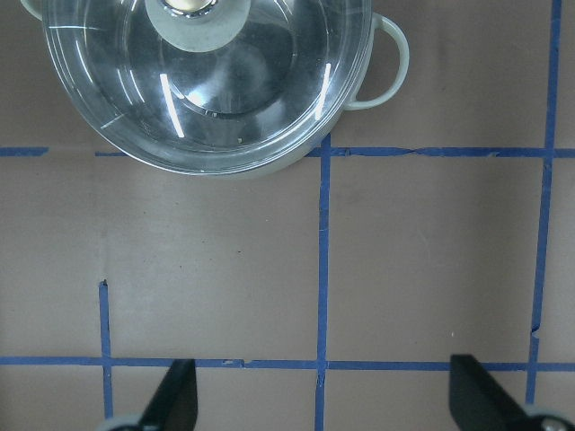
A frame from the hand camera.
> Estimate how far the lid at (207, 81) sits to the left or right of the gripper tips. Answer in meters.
0.094 left
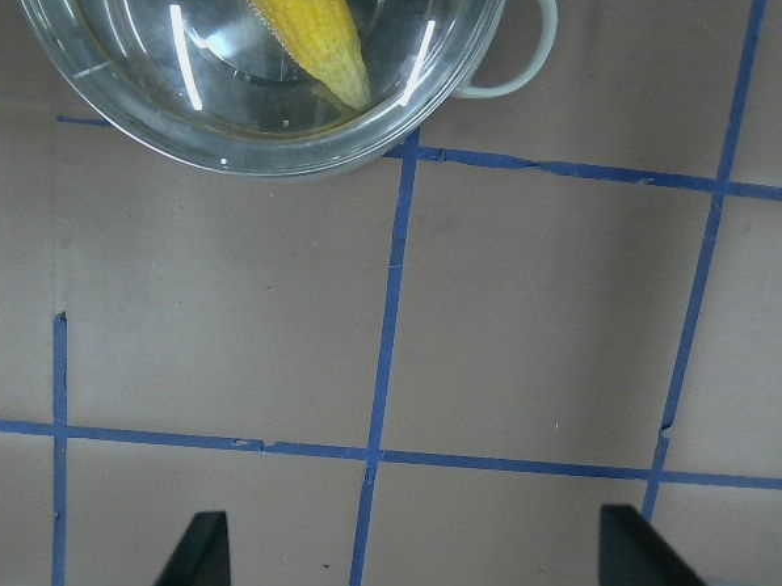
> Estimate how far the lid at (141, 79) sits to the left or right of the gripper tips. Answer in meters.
0.140 left
